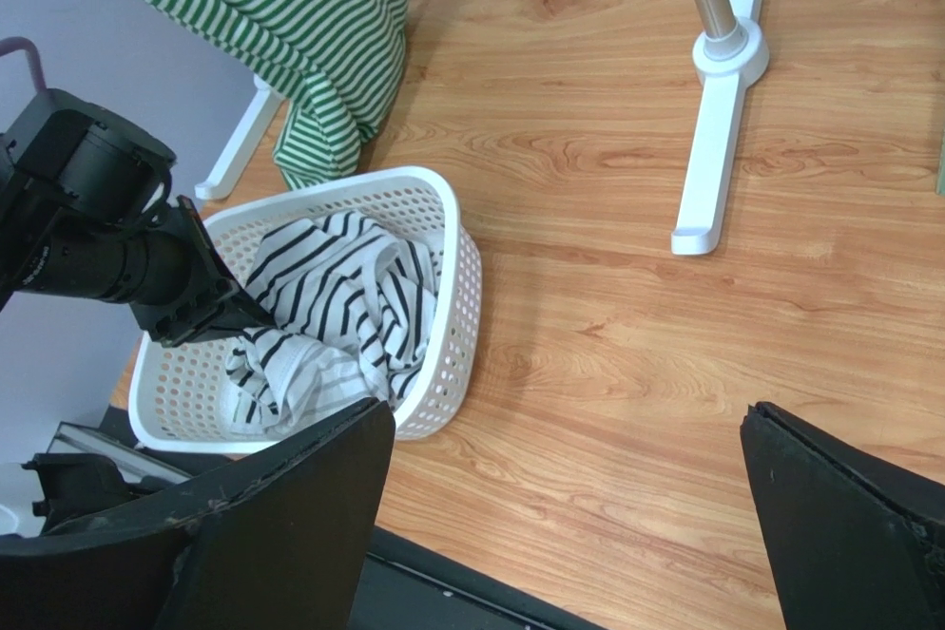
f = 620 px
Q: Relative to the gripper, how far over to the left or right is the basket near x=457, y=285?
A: Left: 8.5 cm.
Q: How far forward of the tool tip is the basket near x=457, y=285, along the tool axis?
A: 26.3 cm.
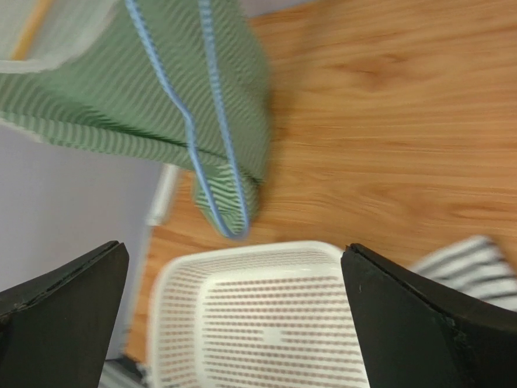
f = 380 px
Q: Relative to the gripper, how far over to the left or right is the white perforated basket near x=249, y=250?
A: Right: 2.3 cm.
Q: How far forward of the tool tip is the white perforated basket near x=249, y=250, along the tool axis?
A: 20.3 cm.
